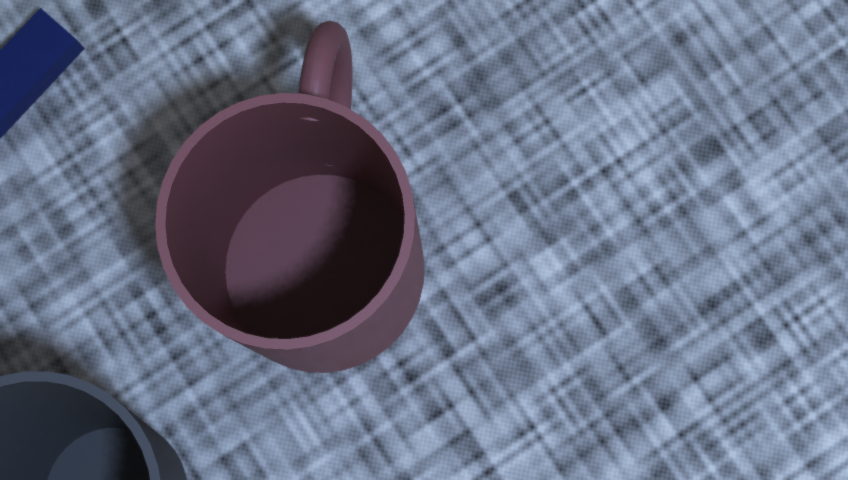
The distance from the camera to the mug at (295, 222) is 0.522 m.
In camera coordinates, point (221, 326) has a depth of 0.409 m.
The camera sees point (777, 359) at a depth of 0.514 m.
